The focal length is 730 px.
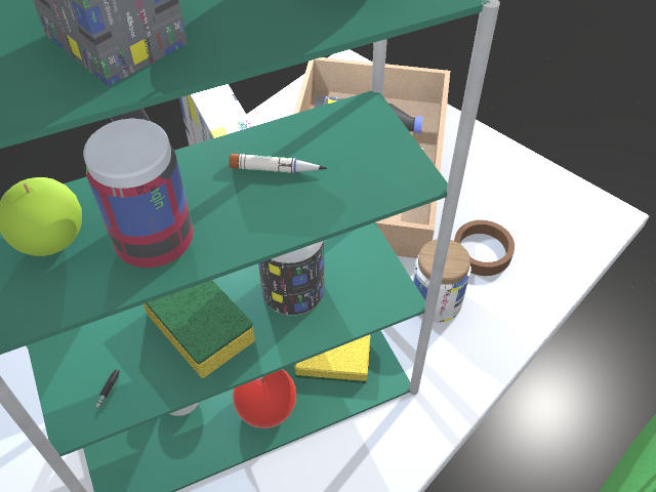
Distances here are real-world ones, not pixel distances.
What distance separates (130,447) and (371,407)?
326mm

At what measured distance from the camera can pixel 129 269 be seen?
25.21 inches

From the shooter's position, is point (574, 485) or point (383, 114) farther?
point (574, 485)

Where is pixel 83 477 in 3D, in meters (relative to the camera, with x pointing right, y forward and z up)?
(-0.317, 0.948, -0.300)

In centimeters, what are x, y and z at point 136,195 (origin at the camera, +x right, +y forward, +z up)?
(-14.7, 56.2, 3.9)

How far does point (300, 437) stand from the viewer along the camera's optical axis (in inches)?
38.48

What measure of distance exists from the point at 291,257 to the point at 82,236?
212 mm

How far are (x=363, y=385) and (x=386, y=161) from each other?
1.345 ft

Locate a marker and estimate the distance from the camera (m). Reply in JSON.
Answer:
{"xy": [271, 163], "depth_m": 0.702}

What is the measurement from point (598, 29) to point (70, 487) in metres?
2.440

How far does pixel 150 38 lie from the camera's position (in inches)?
18.85

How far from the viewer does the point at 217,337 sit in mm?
790

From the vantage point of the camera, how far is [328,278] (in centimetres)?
88.4

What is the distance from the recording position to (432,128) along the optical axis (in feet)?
4.412

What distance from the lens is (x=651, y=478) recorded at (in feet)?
2.436

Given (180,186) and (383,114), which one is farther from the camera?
(383,114)

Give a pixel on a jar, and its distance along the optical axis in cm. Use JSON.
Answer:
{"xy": [138, 192], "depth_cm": 56.2}

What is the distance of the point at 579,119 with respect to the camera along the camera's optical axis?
7.640 feet

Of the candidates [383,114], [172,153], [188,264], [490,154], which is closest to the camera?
[172,153]
